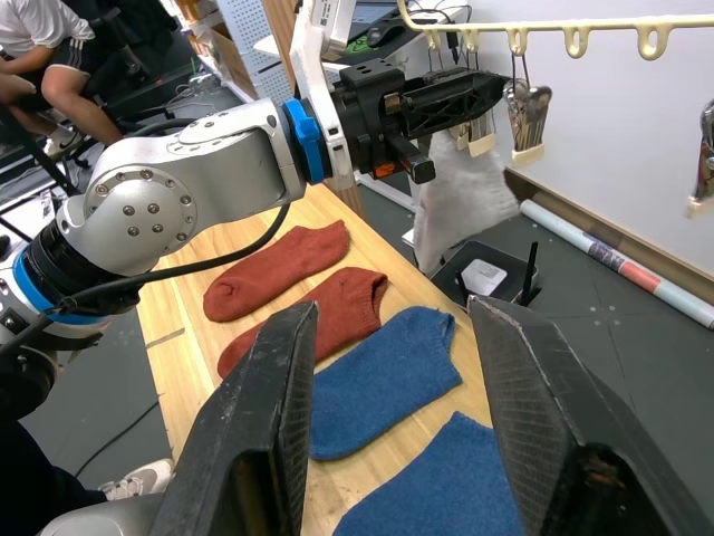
the surface at (524, 294) z-depth: 107.8 cm
the surface at (385, 35) z-depth: 103.0 cm
the surface at (83, 296) z-depth: 25.7 cm
the surface at (440, 114) z-depth: 27.3 cm
the surface at (372, 316) z-depth: 44.8 cm
the surface at (301, 78) z-depth: 24.9 cm
